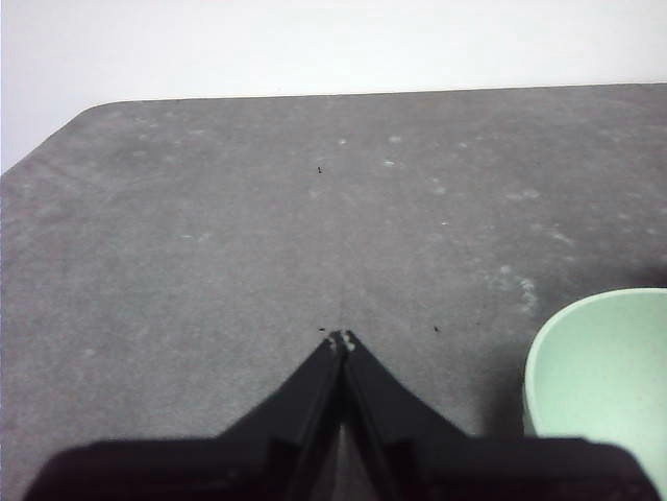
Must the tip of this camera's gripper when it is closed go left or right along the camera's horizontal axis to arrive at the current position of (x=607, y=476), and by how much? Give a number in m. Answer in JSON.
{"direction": "right", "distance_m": 0.029}

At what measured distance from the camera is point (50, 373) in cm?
28.7

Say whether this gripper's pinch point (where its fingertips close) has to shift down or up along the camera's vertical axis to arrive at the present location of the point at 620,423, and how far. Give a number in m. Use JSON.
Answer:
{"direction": "down", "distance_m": 0.055}

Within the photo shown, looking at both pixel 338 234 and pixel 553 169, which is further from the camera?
pixel 553 169

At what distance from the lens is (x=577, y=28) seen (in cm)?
71.5

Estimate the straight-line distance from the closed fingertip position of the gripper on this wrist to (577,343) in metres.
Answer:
0.14

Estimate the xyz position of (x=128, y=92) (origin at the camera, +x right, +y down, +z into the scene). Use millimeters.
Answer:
(-329, -245, 735)

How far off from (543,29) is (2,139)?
857 millimetres

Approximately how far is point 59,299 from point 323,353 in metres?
0.31

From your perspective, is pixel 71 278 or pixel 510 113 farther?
pixel 510 113

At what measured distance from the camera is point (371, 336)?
0.30m

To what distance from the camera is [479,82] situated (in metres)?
0.76

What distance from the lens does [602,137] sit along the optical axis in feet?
1.89

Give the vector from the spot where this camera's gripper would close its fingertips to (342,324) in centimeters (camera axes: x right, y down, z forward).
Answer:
(0.1, 2.2, 18.2)

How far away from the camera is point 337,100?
28.72 inches

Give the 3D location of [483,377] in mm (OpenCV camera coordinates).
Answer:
(82, 73, 276)

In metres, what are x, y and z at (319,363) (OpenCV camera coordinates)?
(-0.005, 0.026, 0.108)

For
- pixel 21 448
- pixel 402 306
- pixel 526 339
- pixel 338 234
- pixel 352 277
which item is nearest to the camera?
pixel 21 448

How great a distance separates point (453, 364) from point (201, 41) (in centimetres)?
62.6

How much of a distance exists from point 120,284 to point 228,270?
0.08m

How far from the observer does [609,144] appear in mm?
557

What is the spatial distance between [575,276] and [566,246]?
0.04m

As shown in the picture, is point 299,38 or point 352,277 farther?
point 299,38

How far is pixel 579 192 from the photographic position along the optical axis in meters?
0.46

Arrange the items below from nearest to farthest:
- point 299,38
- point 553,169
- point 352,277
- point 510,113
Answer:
1. point 352,277
2. point 553,169
3. point 510,113
4. point 299,38

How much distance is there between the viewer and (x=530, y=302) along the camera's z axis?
33.0 centimetres

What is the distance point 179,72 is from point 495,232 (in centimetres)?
55.7
